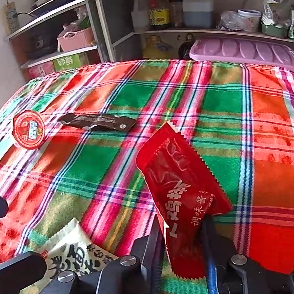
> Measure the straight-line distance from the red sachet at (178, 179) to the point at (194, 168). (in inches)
They're about 0.5 inches apart.
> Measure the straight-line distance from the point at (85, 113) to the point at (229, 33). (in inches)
They're about 38.3 inches apart.
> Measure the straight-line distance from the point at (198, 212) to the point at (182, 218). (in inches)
They're about 0.4 inches apart.
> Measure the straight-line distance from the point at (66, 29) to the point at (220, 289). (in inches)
They're about 47.1 inches apart.
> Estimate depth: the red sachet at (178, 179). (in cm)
About 10.8 centimetres from the camera.
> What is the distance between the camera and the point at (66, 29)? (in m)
Looks like 0.916 metres.
